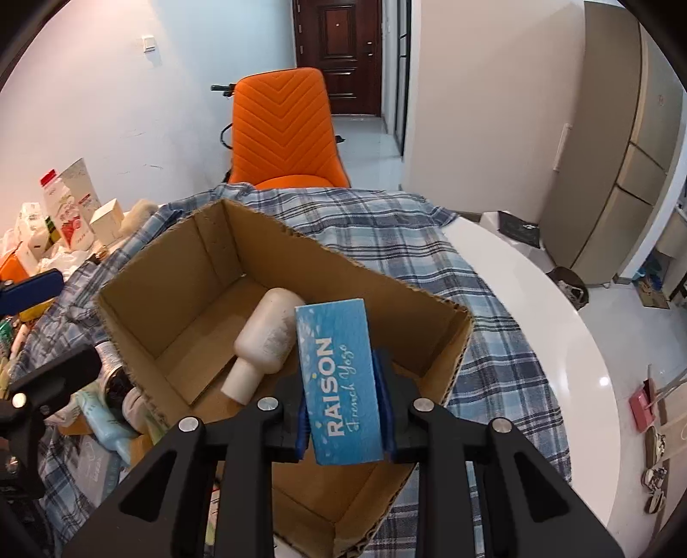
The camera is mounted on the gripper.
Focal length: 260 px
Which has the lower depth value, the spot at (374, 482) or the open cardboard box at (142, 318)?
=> spot at (374, 482)
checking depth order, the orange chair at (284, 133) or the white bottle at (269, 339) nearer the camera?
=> white bottle
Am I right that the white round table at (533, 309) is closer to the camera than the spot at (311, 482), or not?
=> Nope
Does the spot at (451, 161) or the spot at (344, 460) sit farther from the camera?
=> spot at (451, 161)
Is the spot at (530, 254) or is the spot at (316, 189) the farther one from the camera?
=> spot at (530, 254)
